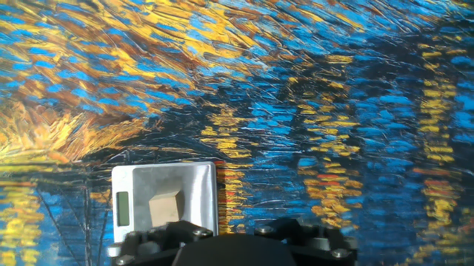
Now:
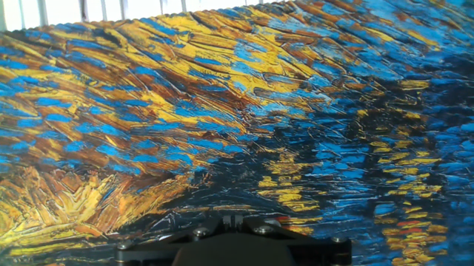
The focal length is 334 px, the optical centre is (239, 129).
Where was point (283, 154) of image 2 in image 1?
[224, 109]
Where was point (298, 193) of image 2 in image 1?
[234, 142]
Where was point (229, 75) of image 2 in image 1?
[184, 40]
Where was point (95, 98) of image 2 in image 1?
[74, 50]
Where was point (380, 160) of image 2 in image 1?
[305, 121]
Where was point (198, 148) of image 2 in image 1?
[154, 98]
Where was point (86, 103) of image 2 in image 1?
[67, 54]
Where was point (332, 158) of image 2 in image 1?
[265, 116]
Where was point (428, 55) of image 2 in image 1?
[353, 35]
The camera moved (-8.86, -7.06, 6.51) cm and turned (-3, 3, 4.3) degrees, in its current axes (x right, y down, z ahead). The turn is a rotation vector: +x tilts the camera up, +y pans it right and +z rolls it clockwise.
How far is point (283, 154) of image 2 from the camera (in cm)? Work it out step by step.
In image 1: (224, 109)
Lens distortion: small
Corrected for the turn = (224, 109) rotated by (3, -3, -4.3) degrees = (204, 93)
Parallax in x = 204 - 283 = -79 px
Pixels from centre = 204 - 239 = -35 px
Depth = (focal length * move right - pixels from centre * move ahead) / parallax = (334 * (-8.86) - (-35) * 6.51) / (-79) = (-2959.24 - (-227.85)) / (-79) = -2731.39 / (-79) = 34.6 cm
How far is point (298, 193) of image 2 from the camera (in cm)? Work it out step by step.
In image 1: (234, 142)
Lens distortion: small
Corrected for the turn = (234, 142) rotated by (3, -3, -4.3) degrees = (217, 126)
Parallax in x = 217 - 298 = -81 px
Pixels from centre = 217 - 239 = -22 px
Depth = (focal length * move right - pixels from centre * move ahead) / parallax = (334 * (-8.86) - (-22) * 6.51) / (-81) = (-2959.24 - (-143.22)) / (-81) = -2816.02 / (-81) = 34.8 cm
